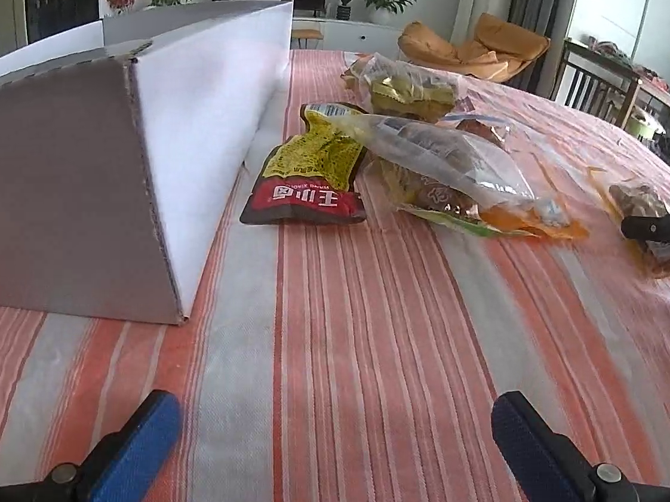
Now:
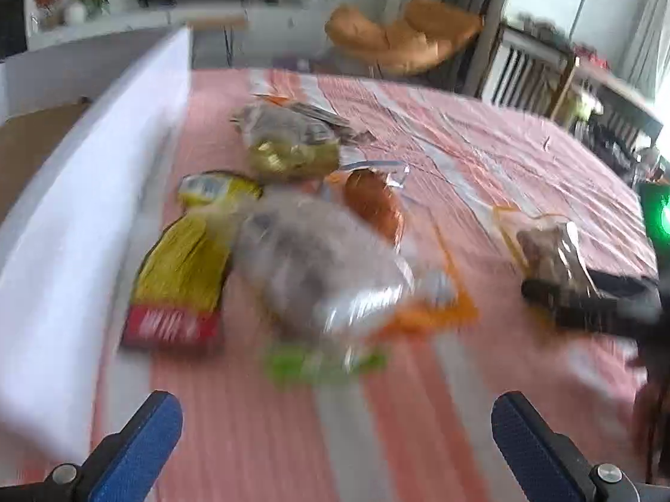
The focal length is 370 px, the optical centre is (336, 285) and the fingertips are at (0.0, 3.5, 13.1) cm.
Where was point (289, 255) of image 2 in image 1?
[429, 144]
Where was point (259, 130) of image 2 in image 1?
[378, 71]
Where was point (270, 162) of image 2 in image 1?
[391, 94]
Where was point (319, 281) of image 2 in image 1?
[463, 161]
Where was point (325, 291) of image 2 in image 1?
[470, 167]
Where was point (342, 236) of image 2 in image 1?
[474, 140]
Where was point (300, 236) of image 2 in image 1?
[437, 134]
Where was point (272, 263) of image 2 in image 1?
[414, 147]
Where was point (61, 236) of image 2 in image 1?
[215, 69]
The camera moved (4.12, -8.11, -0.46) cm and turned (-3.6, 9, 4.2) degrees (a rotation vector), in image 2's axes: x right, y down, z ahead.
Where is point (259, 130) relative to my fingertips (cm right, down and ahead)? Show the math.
Same point in image 1: (378, 71)
Lens distortion: too large to triangulate
Depth ≈ 29.1 cm
Right of the camera ≈ -6.6 cm
Down from the camera ≈ -13.3 cm
From the fingertips = (right, down, depth) − fingertips = (-6.6, -13.3, 29.1) − (0.0, 3.5, 13.1) = (-6.6, -16.8, 16.0) cm
Would closing now pinch that exact spot? no
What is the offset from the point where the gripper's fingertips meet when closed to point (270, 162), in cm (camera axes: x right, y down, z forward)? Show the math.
Same point in image 1: (391, 94)
Lens distortion: too large to triangulate
Depth ≈ 27.5 cm
Right of the camera ≈ -5.2 cm
Down from the camera ≈ -9.6 cm
From the fingertips = (right, down, depth) − fingertips = (-5.2, -9.6, 27.5) − (0.0, 3.5, 13.1) = (-5.2, -13.1, 14.4) cm
Would closing now pinch that exact spot? no
